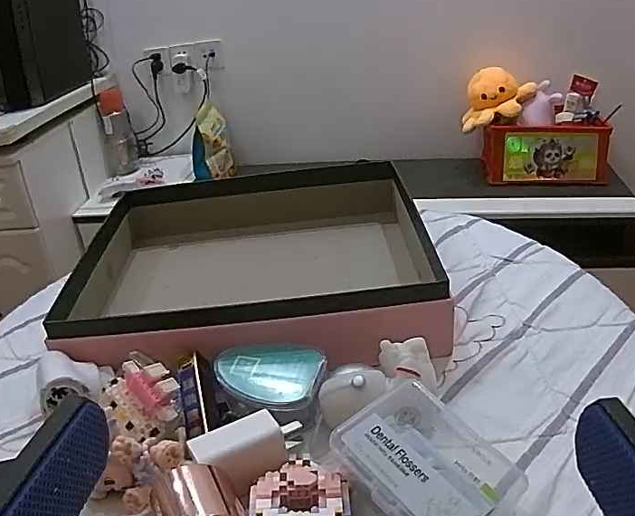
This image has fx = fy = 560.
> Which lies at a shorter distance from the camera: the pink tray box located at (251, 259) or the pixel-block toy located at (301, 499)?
the pixel-block toy
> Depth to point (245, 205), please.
around 22.1 inches
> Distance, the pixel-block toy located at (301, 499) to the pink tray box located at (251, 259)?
around 11.2 inches
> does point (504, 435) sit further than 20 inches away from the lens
no
